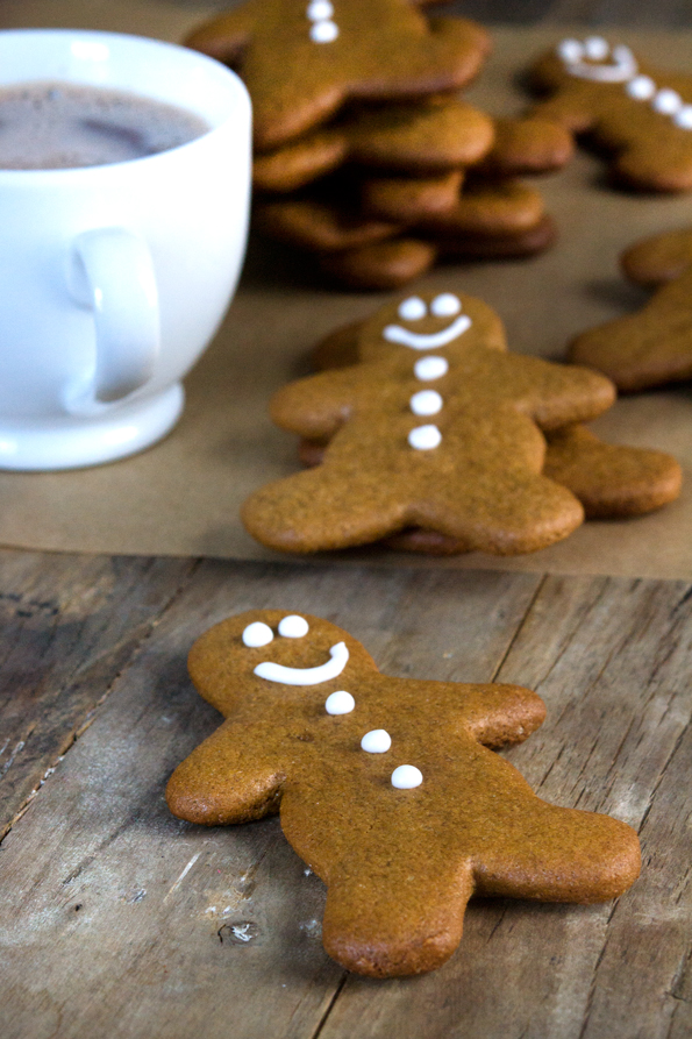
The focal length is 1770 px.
Q: Determine the physical width of the cookie leg seen at <323, 510>. Give it in meters. Digits only.
A: 0.019
Q: What would you say the width of the mug handle is (meters)? Digits only.
A: 0.017
Q: depth from camera for the white icing smile seen at <306, 673>
Give it in meters. Digits only.
A: 0.352
Q: What's the 3D distance the white icing smile seen at <306, 673> to the cookie leg seen at <323, 510> (meters)? Digits only.
A: 0.055
Q: How much length does the mug handle have (meters)? Digits only.
A: 0.038
Q: how far away is the cookie head seen at <272, 656> from the camera in this shot
Give it in meters. Digits only.
A: 0.358
